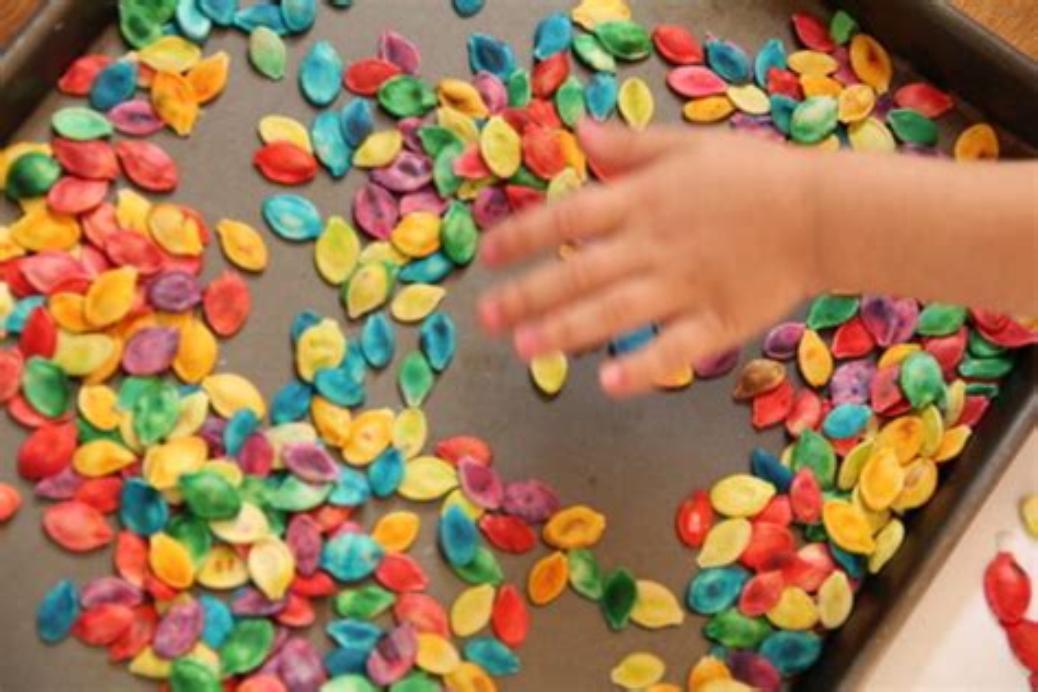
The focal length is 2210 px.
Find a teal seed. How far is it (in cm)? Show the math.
Pixel: (736, 629)
Endpoints: (704, 627), (769, 633)
Span in the image = √((769 − 704)² + (633 − 627)²) = 65 px
Actual span ≈ 1.9 cm
Depth = focal length × actual span / span in the image = 2210 × 1.9 / 65 = 64.6 cm
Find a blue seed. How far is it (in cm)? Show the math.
Pixel: (331, 145)
Endpoints: (320, 114), (342, 176)
Span in the image = √((342 − 320)² + (176 − 114)²) = 66 px
Actual span ≈ 2.0 cm
Depth = focal length × actual span / span in the image = 2210 × 2.0 / 66 = 67.0 cm
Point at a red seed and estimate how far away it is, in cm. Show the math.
Pixel: (77, 526)
Endpoints: (44, 515), (112, 537)
Span in the image = √((112 − 44)² + (537 − 515)²) = 71 px
Actual span ≈ 2.0 cm
Depth = focal length × actual span / span in the image = 2210 × 2.0 / 71 = 62.3 cm
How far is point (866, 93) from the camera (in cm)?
70.5
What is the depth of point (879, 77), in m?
0.712
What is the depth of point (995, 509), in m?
0.683
